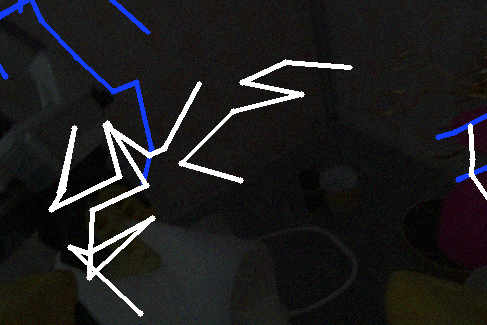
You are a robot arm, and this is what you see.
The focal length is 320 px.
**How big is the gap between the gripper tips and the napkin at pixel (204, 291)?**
0.069 meters

